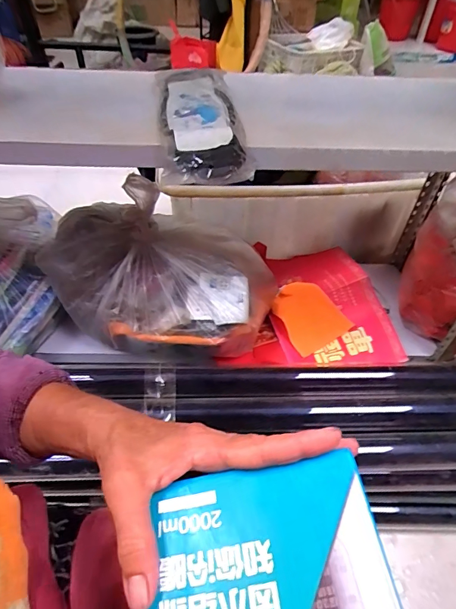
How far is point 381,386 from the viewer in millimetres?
664

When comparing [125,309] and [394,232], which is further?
[394,232]

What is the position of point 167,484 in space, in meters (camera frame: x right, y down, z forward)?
(-0.037, 0.110, 0.233)

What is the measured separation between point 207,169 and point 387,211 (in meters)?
0.676

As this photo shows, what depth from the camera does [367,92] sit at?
669 mm

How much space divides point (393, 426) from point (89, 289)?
1.927ft

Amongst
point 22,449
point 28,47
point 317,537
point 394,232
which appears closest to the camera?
point 317,537

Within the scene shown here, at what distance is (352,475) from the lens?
0.219m

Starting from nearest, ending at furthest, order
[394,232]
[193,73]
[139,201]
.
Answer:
[193,73] → [139,201] → [394,232]

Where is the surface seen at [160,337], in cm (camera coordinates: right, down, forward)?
(-12.1, 5.9, 68.6)

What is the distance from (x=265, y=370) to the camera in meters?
0.661

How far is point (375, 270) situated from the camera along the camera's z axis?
101.4cm

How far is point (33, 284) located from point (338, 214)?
682 millimetres

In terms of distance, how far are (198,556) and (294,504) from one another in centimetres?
5.9

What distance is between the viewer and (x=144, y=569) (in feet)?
0.656

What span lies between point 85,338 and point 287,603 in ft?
2.298

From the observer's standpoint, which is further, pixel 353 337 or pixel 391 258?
pixel 391 258

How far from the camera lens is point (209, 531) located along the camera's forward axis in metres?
0.216

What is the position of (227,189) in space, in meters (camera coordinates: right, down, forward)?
(-0.001, -0.245, 0.819)

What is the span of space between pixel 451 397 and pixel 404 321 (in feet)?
0.796

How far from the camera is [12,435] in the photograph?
0.297 m

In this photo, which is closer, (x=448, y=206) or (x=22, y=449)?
(x=22, y=449)

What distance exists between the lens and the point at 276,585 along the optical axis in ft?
0.637
